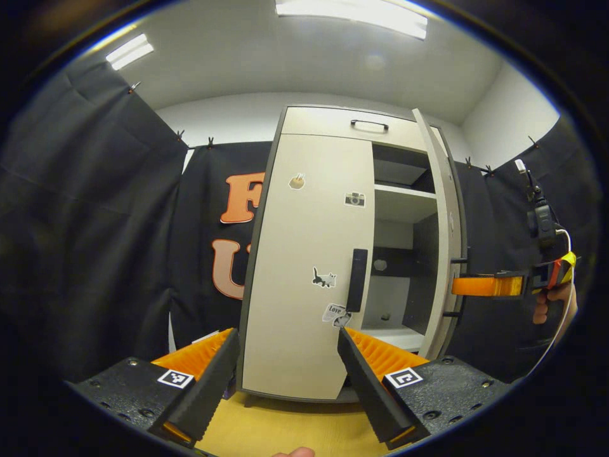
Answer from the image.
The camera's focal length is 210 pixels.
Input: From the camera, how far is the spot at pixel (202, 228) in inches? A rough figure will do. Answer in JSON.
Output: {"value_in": 38}
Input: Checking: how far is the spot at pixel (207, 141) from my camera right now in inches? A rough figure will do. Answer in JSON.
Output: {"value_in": 44}
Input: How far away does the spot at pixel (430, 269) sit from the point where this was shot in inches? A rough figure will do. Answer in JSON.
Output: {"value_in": 22}
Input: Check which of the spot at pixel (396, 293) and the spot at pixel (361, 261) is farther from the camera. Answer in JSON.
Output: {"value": "spot at pixel (396, 293)"}
